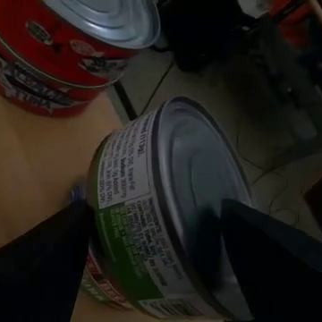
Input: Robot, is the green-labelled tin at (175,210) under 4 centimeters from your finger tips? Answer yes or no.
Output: Yes.
